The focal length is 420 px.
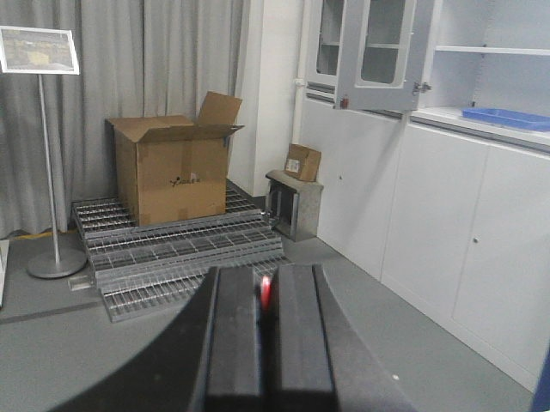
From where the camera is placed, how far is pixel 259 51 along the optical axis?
2.69 metres

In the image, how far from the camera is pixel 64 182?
2.41m

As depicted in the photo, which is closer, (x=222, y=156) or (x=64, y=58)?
(x=64, y=58)

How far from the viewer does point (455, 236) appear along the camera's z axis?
178.7 cm

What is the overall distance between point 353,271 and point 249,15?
166.1 centimetres

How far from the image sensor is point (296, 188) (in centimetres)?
251.5

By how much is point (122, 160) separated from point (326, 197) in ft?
3.91

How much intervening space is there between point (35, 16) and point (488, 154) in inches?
84.67

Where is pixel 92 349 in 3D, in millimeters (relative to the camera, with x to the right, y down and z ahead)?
(-642, 608, 1591)

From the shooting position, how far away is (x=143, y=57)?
2.50m

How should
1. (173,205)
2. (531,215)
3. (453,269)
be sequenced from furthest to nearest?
(173,205)
(453,269)
(531,215)

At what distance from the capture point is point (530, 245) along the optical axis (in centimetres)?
150.6

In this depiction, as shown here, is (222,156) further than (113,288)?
Yes

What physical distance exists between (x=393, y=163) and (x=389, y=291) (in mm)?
644

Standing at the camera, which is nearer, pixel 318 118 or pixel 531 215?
pixel 531 215

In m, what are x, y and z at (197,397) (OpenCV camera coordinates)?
(-0.010, 0.033, 0.066)

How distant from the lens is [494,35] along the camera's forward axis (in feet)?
6.62

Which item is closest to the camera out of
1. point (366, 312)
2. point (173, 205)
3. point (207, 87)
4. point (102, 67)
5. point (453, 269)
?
point (453, 269)

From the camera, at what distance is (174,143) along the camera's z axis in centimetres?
208.5

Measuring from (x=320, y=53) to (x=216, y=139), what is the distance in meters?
0.84

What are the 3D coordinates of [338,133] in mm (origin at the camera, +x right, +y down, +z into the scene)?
(414, -302, 2412)

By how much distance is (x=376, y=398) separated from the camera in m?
0.07

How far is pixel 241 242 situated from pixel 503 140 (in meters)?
1.31
